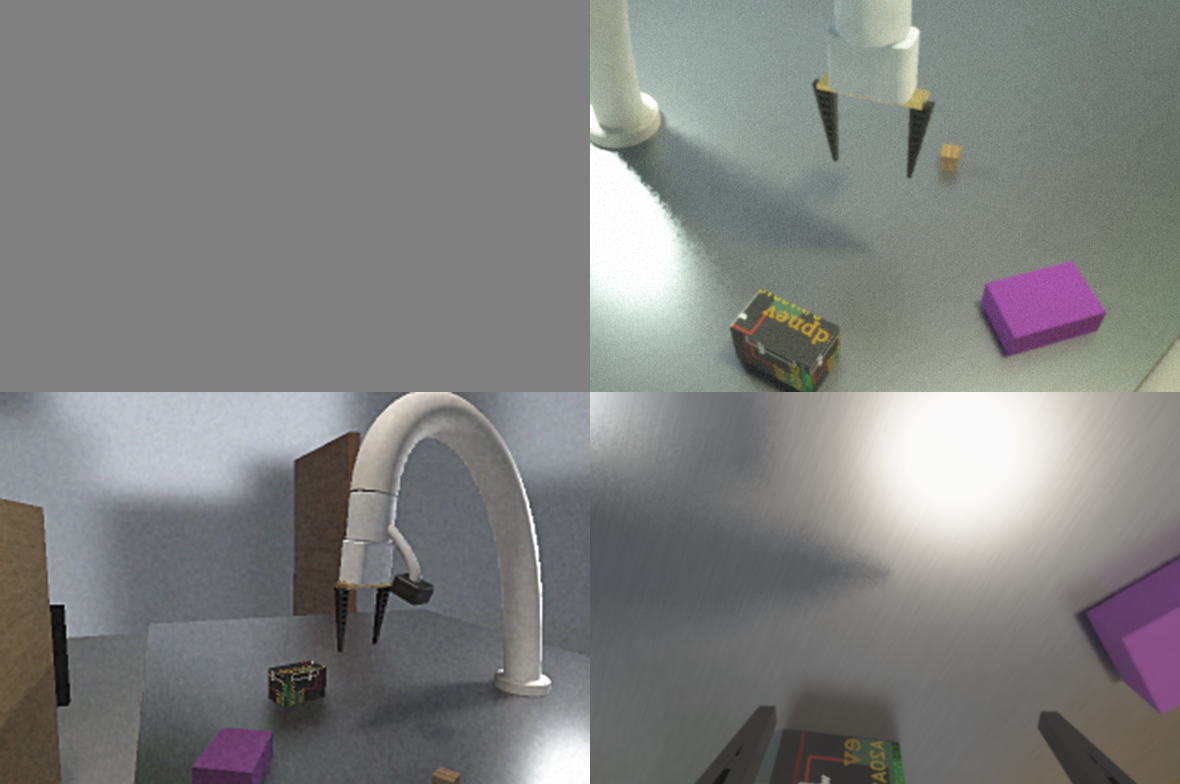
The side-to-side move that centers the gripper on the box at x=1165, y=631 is 14.6 centimetres to the right.
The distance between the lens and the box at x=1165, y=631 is 18.4 centimetres.
